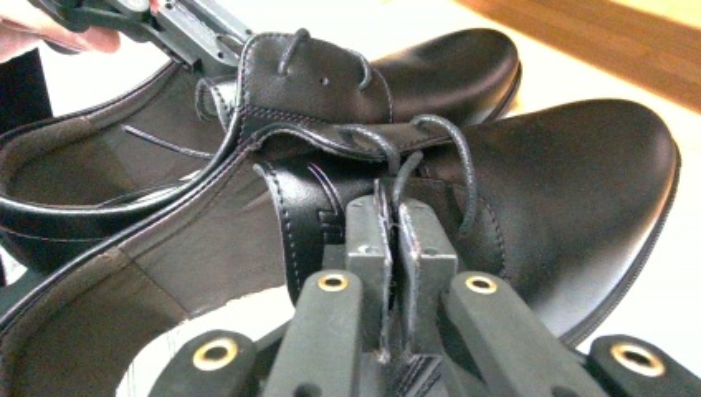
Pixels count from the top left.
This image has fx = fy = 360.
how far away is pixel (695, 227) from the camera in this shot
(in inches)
About 7 in from the camera.

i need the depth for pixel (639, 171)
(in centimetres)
It's roughly 15 cm from the lens.

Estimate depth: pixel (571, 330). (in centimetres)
About 13 cm from the camera.

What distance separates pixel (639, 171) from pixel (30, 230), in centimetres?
Looks like 23 cm.

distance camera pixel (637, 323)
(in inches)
Roughly 6 in from the viewpoint.

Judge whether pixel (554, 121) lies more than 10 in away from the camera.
Nope

